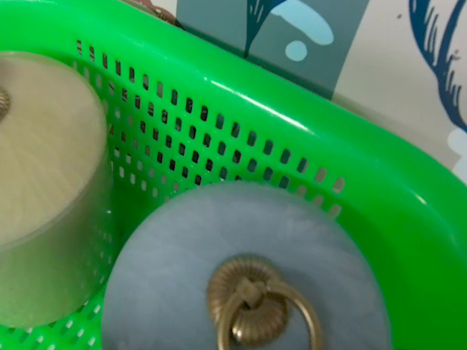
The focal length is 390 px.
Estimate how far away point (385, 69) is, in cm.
17.3
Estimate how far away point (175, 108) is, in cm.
16.4
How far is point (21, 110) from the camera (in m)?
0.128
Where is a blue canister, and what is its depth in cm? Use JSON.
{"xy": [245, 324], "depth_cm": 9.7}
